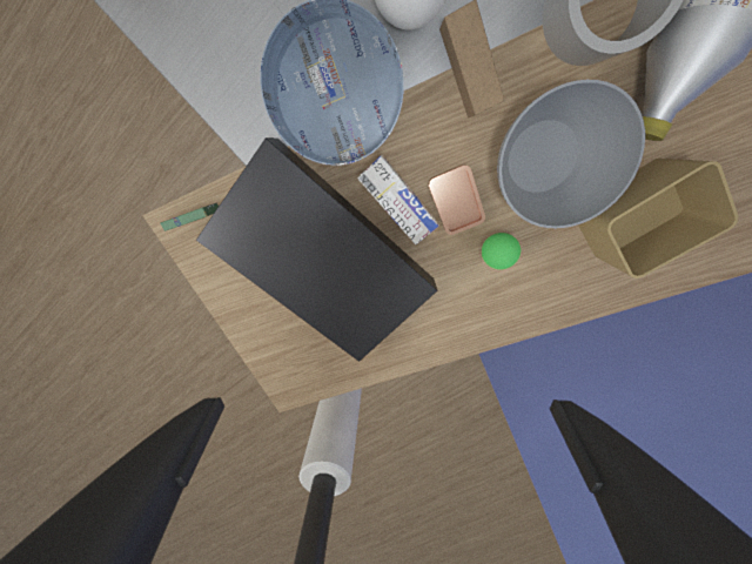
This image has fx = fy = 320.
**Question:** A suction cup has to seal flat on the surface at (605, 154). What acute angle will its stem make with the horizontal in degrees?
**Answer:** 27 degrees

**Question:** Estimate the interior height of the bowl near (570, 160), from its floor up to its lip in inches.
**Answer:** 2 inches

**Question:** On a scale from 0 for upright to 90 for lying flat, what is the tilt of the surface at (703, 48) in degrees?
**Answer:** 54 degrees

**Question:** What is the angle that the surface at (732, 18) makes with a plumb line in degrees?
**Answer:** 74 degrees

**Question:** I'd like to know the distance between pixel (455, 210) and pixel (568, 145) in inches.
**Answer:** 5 inches

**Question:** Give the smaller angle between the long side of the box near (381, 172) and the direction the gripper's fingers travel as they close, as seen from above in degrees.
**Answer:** 49 degrees

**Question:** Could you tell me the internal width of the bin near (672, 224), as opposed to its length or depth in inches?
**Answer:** 3 inches

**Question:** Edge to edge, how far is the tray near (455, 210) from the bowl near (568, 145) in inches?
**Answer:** 1 inch

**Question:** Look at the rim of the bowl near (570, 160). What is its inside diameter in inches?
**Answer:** 5 inches

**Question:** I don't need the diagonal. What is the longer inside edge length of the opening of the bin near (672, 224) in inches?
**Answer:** 4 inches

